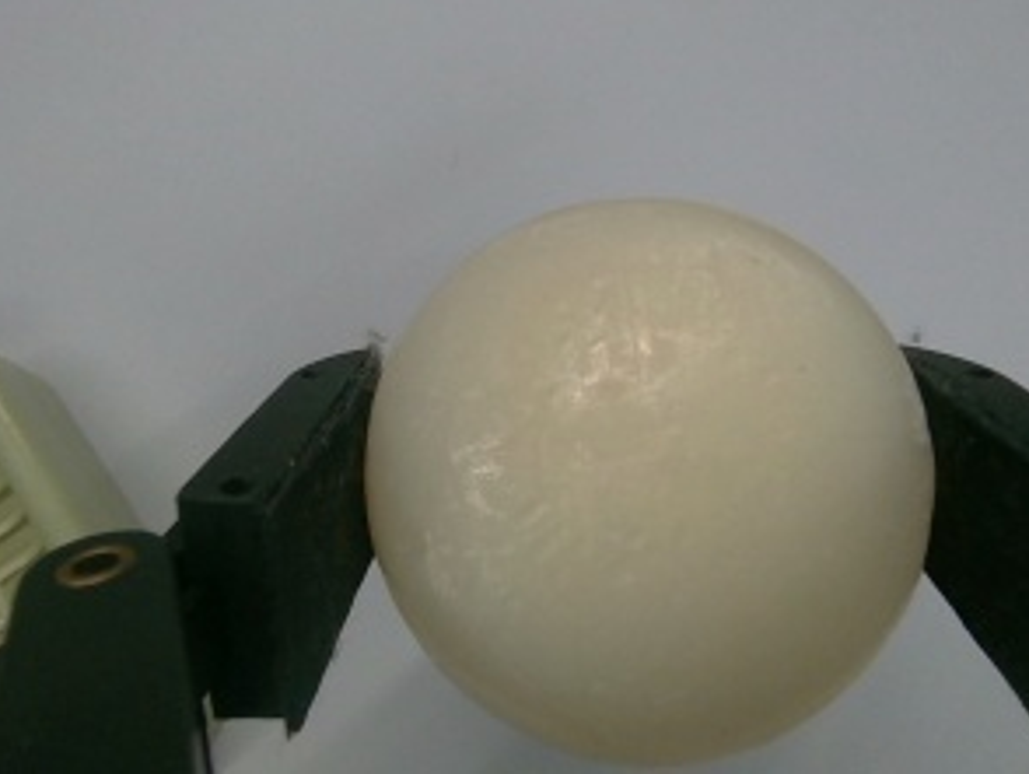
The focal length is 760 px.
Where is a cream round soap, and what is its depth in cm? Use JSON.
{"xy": [652, 450], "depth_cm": 7.3}
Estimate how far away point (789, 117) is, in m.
0.243
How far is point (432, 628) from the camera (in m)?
0.074
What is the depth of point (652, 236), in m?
0.083
